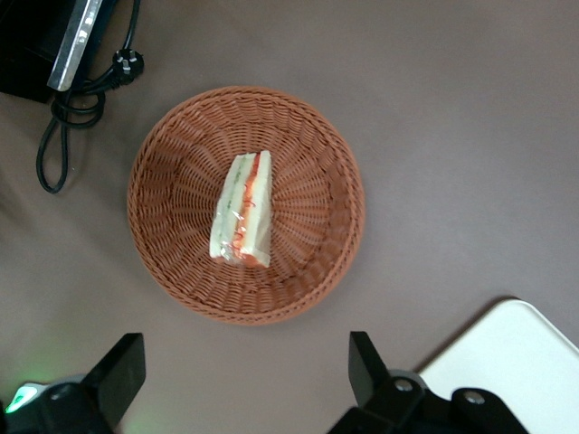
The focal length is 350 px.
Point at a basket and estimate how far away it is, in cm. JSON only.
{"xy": [172, 153], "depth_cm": 44.9}
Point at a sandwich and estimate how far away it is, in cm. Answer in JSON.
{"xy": [242, 209], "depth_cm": 38.1}
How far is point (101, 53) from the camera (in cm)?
46.6
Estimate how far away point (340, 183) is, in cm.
42.6
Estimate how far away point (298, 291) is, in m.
0.448
